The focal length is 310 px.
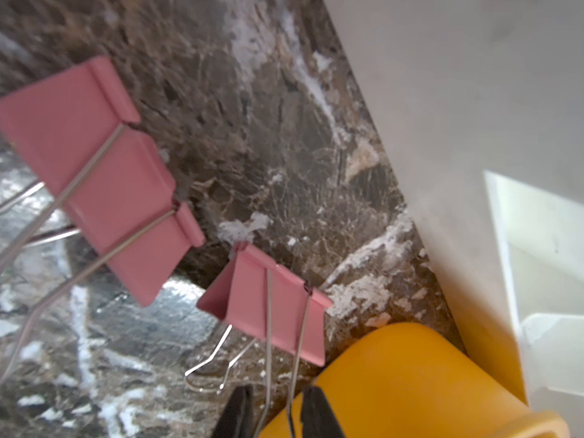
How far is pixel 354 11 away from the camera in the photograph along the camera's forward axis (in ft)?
0.257

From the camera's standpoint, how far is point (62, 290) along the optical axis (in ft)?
0.286

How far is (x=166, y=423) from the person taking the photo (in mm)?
129

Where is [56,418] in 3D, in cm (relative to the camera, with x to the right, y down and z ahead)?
(-8.6, 6.8, 10.5)

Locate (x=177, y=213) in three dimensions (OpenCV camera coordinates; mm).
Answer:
(-32, -1, 85)

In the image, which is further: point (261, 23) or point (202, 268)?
point (202, 268)

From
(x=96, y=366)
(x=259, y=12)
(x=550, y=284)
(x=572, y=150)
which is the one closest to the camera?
(x=572, y=150)

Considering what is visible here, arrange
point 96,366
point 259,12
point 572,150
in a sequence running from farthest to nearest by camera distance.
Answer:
point 96,366
point 259,12
point 572,150

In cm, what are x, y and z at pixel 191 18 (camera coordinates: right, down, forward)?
(-2.5, -4.5, 7.5)

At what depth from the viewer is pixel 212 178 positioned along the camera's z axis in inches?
3.67

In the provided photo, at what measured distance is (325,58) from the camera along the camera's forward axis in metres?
0.093

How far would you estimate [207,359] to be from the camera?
123 mm

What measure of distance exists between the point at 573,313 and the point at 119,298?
0.161 metres

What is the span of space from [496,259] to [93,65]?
121 mm

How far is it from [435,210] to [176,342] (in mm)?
106

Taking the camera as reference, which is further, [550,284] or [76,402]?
[550,284]

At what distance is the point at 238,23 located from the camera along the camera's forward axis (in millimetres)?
80

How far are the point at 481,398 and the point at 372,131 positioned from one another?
10.0 centimetres

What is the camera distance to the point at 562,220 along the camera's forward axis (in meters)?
0.111

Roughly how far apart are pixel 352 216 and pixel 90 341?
10.2cm

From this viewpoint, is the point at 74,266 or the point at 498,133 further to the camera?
the point at 74,266

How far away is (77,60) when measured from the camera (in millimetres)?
69
